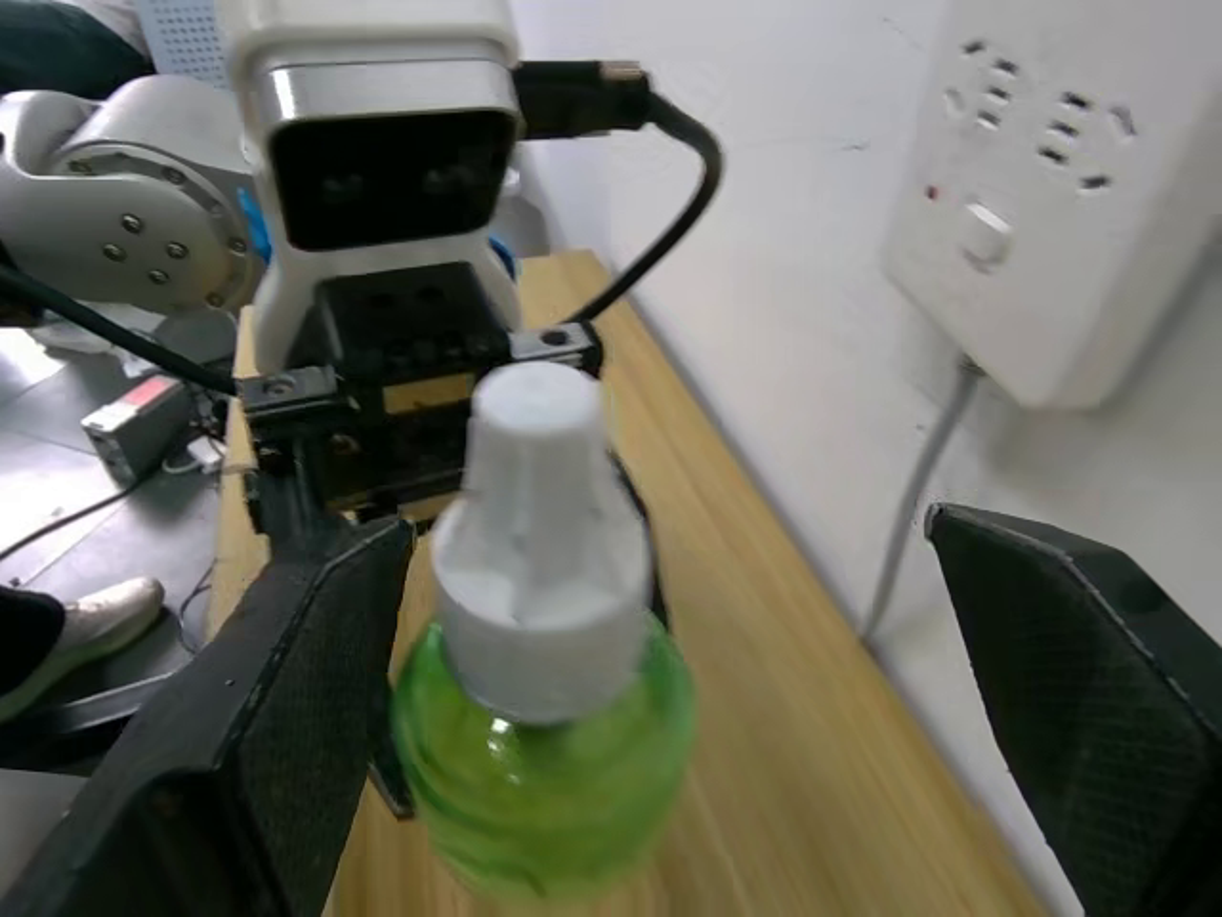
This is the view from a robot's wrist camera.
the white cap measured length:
0.049 m
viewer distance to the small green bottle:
0.101 m
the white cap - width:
0.028 m
